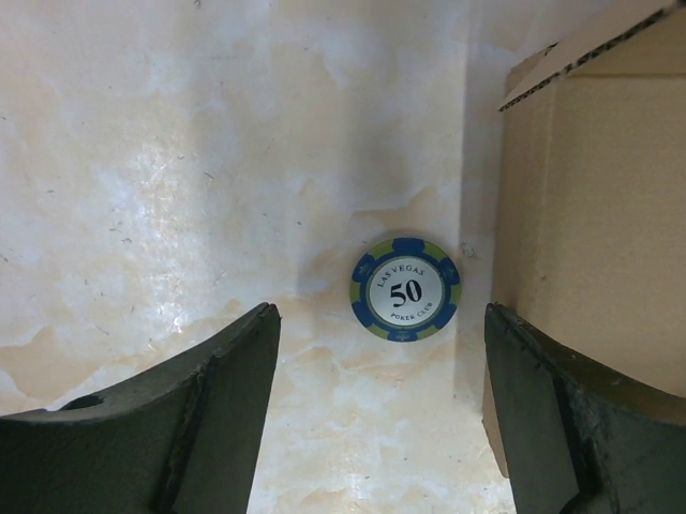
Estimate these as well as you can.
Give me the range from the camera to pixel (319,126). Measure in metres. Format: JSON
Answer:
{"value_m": 0.150}
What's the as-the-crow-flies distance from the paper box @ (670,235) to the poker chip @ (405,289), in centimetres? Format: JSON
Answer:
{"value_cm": 9.5}
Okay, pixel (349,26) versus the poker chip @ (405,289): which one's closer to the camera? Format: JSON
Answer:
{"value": "pixel (349,26)"}
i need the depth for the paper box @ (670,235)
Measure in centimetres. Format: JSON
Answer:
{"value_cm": 15.2}
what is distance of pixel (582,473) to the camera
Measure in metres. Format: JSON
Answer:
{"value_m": 0.074}
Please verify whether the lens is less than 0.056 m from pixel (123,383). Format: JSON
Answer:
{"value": false}
